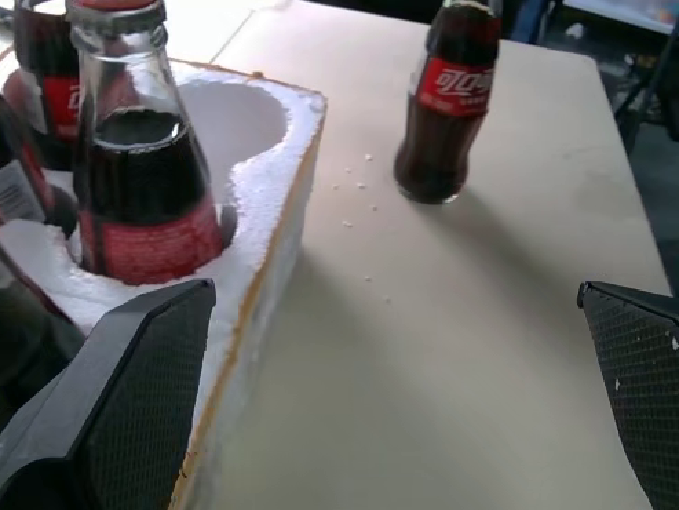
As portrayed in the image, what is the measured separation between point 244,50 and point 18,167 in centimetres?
37.0

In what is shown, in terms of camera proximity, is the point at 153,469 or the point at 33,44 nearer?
the point at 153,469

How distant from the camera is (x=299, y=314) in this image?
1.006 ft

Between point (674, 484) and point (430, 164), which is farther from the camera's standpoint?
point (430, 164)

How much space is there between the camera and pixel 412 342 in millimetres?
304

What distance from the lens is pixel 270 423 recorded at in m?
0.26

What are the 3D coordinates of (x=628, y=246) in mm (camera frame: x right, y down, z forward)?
(213, -6, 393)

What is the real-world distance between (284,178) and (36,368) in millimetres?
137

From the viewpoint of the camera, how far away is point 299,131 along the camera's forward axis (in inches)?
10.39

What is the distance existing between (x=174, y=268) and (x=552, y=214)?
0.31 metres

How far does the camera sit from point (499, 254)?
36.9 centimetres

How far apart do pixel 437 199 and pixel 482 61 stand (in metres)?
0.10

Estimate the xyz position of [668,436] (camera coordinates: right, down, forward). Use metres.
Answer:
(0.046, 0.025, 0.074)

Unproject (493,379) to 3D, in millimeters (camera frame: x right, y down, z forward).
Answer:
(84, 68, 292)

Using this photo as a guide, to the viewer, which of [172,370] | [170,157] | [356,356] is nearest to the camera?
[172,370]

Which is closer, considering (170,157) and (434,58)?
(170,157)

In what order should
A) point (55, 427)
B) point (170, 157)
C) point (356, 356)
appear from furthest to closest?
point (356, 356) > point (170, 157) > point (55, 427)

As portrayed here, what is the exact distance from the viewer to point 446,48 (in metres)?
0.33

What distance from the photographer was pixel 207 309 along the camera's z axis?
10.0cm

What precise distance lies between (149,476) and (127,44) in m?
0.13

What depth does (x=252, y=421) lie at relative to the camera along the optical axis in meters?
0.26

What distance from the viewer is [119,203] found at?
0.608 ft

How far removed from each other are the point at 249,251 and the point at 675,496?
0.531ft
